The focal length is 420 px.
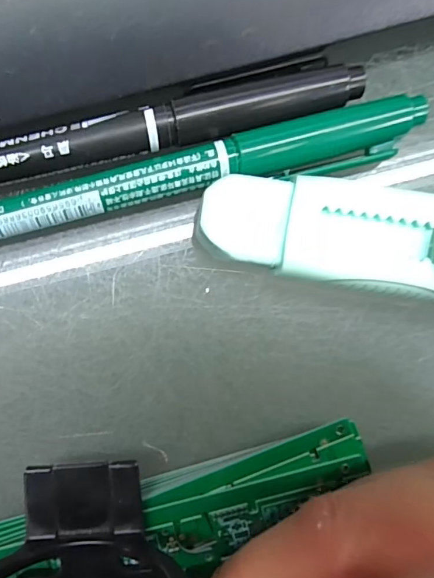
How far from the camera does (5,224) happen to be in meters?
0.098

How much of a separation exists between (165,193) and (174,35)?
3.4 cm

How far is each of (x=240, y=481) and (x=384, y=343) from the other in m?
0.055

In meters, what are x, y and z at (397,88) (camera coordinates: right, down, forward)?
(0.045, -0.051, 0.127)

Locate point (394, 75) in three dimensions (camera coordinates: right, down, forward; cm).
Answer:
(4.4, -5.4, 12.6)

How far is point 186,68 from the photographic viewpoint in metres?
0.106

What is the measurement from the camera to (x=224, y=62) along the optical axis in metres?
0.109

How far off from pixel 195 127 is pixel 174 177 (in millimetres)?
13

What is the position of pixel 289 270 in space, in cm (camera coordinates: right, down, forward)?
(1.6, -0.3, 10.5)

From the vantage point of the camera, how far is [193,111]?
105mm

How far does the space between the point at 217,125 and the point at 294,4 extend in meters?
0.029

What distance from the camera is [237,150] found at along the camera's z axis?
0.351ft

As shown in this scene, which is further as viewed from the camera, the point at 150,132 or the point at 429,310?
the point at 429,310

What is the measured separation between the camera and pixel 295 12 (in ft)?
0.355

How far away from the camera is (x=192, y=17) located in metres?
0.103

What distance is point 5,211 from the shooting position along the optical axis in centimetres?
9.7

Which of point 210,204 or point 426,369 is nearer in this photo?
point 210,204

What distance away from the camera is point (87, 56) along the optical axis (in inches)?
3.93

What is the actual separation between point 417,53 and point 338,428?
0.329ft

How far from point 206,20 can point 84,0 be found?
0.027 metres
